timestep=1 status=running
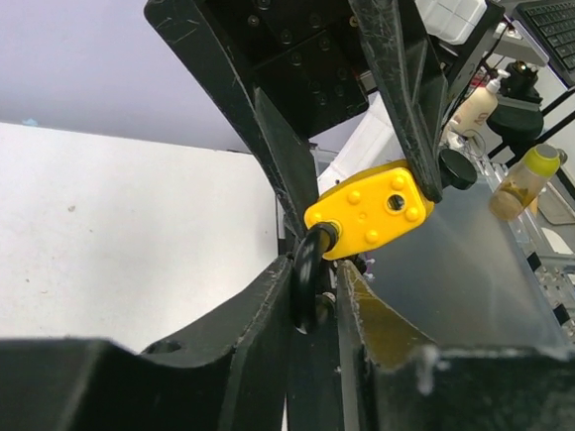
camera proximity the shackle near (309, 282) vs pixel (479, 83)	The shackle near (309, 282).
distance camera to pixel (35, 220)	0.657 meters.
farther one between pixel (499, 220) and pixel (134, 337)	Pixel (499, 220).
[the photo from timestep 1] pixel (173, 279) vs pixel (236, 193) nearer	Pixel (173, 279).
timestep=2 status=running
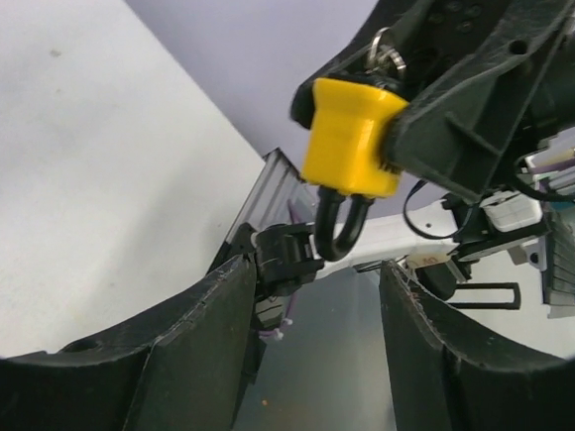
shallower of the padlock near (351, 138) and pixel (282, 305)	The padlock near (351, 138).
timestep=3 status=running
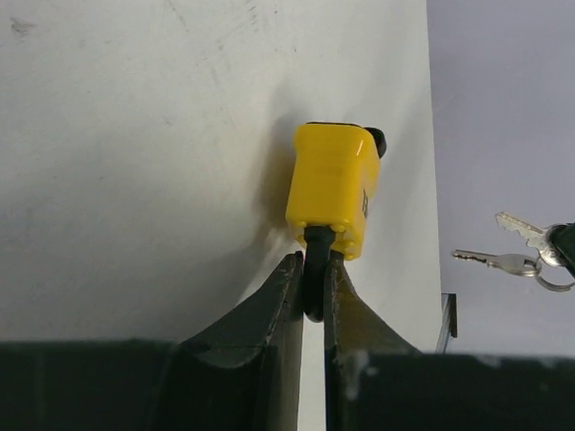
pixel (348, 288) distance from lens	0.111 meters.
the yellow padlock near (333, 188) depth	0.133 meters.
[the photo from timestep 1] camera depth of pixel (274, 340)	0.090 meters.
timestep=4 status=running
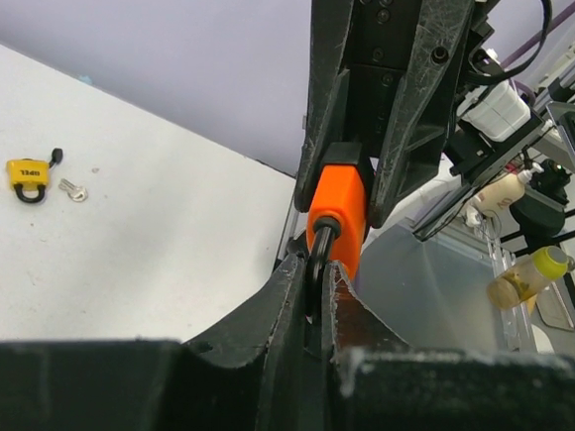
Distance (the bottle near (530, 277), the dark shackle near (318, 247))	0.843 meters.
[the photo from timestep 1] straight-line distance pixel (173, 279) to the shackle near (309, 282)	0.535 meters.
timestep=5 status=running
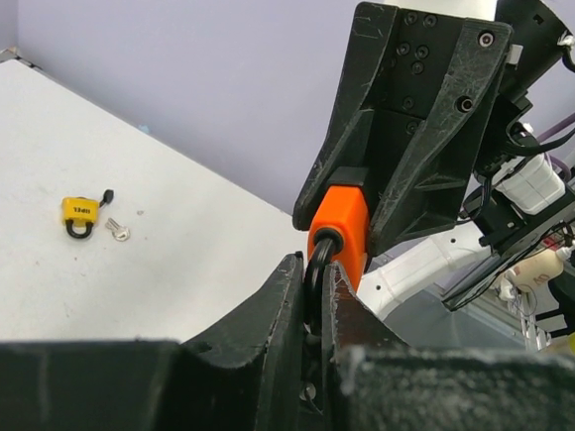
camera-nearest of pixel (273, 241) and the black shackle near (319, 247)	The black shackle near (319, 247).
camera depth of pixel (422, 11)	0.203 meters.
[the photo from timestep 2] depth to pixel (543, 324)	2.304 meters.
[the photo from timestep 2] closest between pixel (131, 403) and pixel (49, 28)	Pixel (131, 403).
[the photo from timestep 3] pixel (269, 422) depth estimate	0.070 meters.
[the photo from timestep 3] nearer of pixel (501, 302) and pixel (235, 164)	Pixel (235, 164).
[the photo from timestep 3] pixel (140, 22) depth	0.099 meters.
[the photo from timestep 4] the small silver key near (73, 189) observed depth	0.665 meters.
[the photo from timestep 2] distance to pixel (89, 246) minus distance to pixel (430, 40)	0.291 meters.
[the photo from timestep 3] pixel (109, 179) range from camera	0.096 meters.
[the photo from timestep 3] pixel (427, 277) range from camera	0.425 meters.
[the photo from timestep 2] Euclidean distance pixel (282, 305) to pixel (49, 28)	0.457 meters.
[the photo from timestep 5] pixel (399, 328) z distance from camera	0.806 meters.
